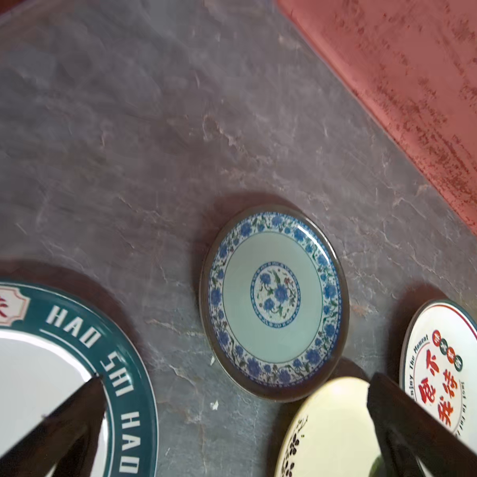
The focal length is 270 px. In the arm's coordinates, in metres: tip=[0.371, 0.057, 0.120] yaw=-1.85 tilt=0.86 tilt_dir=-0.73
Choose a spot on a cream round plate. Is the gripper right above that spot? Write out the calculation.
Cream round plate: pixel (331, 444)
Spot straight below the gripper: (160, 357)
Offset right in the image: about 0.152 m
Offset up in the image: about -0.074 m
Image right, in the arm's axes = (cos(yaw), sin(yaw)) = (cos(-1.85), sin(-1.85)) = (-0.276, -0.961)
Image up, in the arm's axes = (-sin(yaw), cos(yaw)) = (0.961, -0.276)
Move = offset right * image right + offset up * image up = 0.152 * (-0.276, -0.961) + (-0.074) * (0.961, -0.276) = (-0.113, -0.126) m
Goal = tip + move = (0.371, 0.057) + (-0.113, -0.126) = (0.258, -0.069) m
Distance to move = sqrt((-0.113)^2 + (-0.126)^2) = 0.169 m
Lined up (within 0.02 m)? 0.169 >= 0.02, so no
